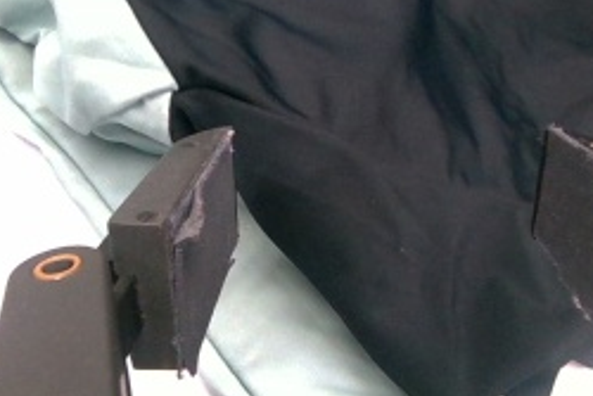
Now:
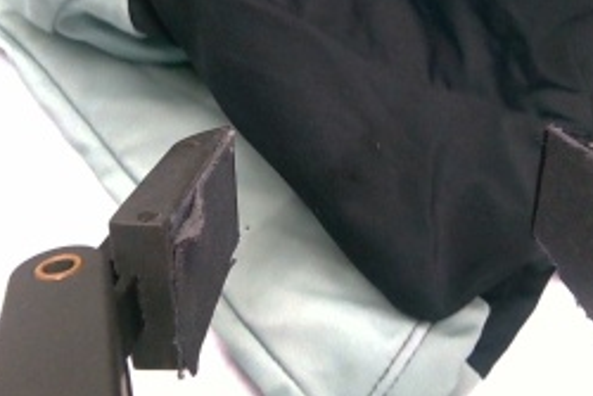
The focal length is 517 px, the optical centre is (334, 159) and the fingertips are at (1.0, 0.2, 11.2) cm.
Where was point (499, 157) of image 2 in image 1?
[515, 251]
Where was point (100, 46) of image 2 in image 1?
[133, 145]
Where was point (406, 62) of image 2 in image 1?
[427, 163]
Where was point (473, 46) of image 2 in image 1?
[488, 137]
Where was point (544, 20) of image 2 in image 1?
[554, 102]
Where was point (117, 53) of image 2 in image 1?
[148, 150]
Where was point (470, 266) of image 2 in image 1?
[490, 364]
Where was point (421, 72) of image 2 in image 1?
[441, 171]
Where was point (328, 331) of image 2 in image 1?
out of view
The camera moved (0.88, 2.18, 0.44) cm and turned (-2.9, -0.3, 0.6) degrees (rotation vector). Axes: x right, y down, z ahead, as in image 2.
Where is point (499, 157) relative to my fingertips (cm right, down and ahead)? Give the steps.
Match in image 1: (515, 251)
Lens distortion: small
Without the rotation = (515, 251) rotated by (2.9, 0.3, -0.6) degrees = (517, 222)
Shift in y = 222 − 157 = 65 px
Pixels from centre = 222 − 159 = 63 px
Depth = (focal length × move down − pixels from centre × move ahead) / shift = (517 × 2.18 − 63 × 0.44) / 65 = (1127.06 − 27.72) / 65 = 1099.34 / 65 = 16.9 cm
Right of the camera = (x − centre x) × depth / focal length = (499 − 334) × 16.9 / 517 = 5.4 cm
Down from the camera = (y − centre y) × depth / focal length = (157 − 159) × 16.9 / 517 = -0.1 cm
From the fingertips = (right, down, depth) − fingertips = (5.4, -0.1, 16.9) − (1.0, 0.2, 11.2) = (4.4, -0.3, 5.7) cm
Between the fingers? no
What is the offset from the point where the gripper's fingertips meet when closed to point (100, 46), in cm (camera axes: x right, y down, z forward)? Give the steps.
Match in image 1: (133, 145)
Lens distortion: small
Without the rotation = (133, 145) rotated by (2.9, 0.3, -0.6) degrees = (135, 121)
Shift in y = 121 − 46 = 75 px
Pixels from centre = 121 − 159 = -38 px
Depth = (focal length × move down − pixels from centre × move ahead) / shift = (517 × 2.18 − (-38) × 0.44) / 75 = (1127.06 − (-16.72)) / 75 = 1143.78 / 75 = 15.3 cm
Right of the camera = (x − centre x) × depth / focal length = (100 − 334) × 15.3 / 517 = -6.9 cm
Down from the camera = (y − centre y) × depth / focal length = (46 − 159) × 15.3 / 517 = -3.3 cm
From the fingertips = (right, down, depth) − fingertips = (-6.9, -3.3, 15.3) − (1.0, 0.2, 11.2) = (-7.9, -3.5, 4.1) cm
Between the fingers? no
